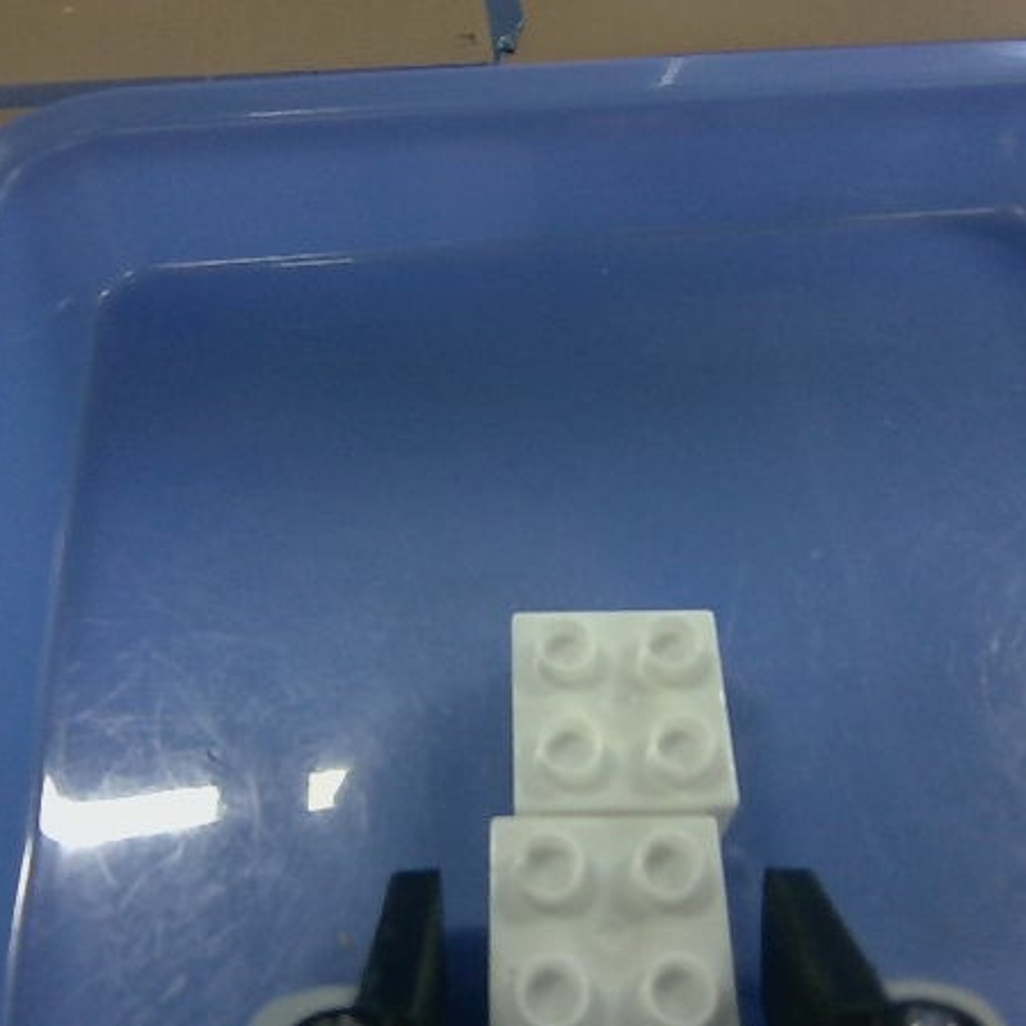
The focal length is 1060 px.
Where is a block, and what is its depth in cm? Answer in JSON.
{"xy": [613, 988], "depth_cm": 13.8}
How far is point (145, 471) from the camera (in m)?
0.206
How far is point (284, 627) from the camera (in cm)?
18.8
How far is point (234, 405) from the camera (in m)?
0.215
